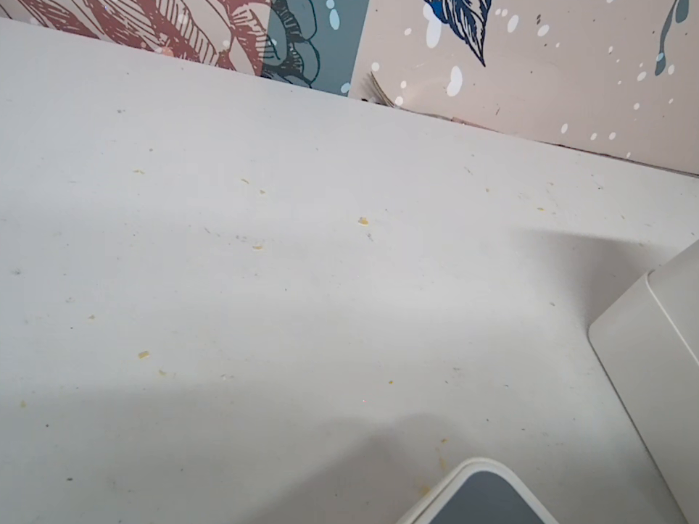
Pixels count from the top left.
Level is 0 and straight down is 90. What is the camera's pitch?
about 43 degrees
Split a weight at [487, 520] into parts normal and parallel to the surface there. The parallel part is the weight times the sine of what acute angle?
about 2 degrees
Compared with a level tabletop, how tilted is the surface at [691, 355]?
about 89 degrees
